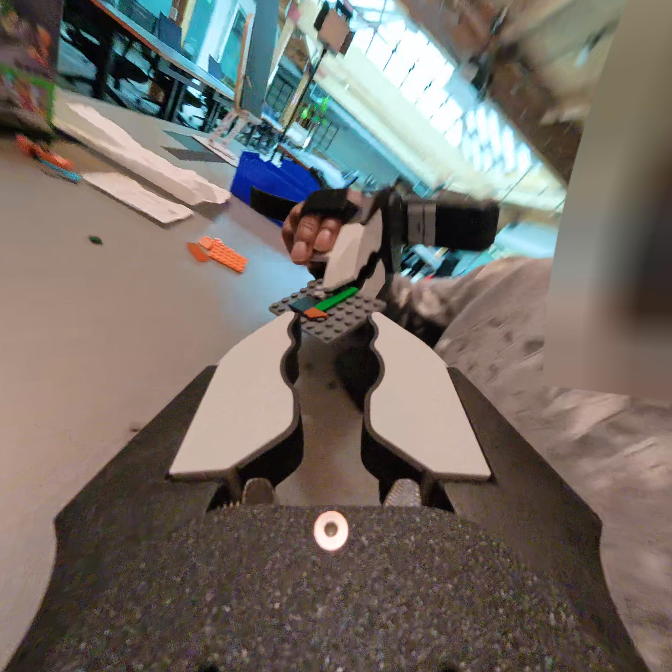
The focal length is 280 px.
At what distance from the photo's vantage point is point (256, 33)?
2.740ft

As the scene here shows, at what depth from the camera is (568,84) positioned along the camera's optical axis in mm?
3604

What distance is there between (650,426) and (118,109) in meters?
1.059

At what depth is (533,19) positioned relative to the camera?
299.4 centimetres

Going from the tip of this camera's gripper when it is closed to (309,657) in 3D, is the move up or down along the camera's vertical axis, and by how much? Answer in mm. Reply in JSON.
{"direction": "down", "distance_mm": 51}

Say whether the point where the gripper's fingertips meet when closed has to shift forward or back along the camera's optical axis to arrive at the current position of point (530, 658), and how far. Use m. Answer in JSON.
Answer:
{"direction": "back", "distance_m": 0.107}

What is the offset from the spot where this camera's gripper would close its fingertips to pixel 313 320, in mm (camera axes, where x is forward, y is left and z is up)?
(25, 13, 0)

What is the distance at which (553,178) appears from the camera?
14.804 ft

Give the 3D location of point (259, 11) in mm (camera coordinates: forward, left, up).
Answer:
(813, 220, 936)

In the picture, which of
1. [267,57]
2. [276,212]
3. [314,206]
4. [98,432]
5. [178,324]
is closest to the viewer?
[98,432]

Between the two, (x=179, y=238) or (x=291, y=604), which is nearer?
(x=291, y=604)

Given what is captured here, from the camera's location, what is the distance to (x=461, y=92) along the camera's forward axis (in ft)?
12.638

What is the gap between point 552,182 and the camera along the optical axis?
15.265 ft

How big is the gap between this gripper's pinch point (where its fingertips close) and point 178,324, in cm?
18.6

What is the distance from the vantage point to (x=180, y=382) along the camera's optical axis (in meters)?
0.218

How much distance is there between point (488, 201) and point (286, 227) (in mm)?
174

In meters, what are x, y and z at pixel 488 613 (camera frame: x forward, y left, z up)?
(0.041, -0.022, -0.040)

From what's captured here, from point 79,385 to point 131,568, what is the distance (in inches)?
7.14

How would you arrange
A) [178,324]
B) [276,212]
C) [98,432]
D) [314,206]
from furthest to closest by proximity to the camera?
[276,212]
[178,324]
[314,206]
[98,432]

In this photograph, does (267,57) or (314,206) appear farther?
(267,57)

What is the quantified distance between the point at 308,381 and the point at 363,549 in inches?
10.74

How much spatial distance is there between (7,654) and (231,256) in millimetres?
386

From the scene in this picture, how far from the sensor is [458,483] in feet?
0.200

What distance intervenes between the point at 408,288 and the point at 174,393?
0.376 meters

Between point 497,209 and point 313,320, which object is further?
point 497,209

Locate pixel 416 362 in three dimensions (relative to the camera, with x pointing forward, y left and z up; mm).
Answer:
(95, -27, -9)

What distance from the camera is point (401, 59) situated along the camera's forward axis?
479.2cm
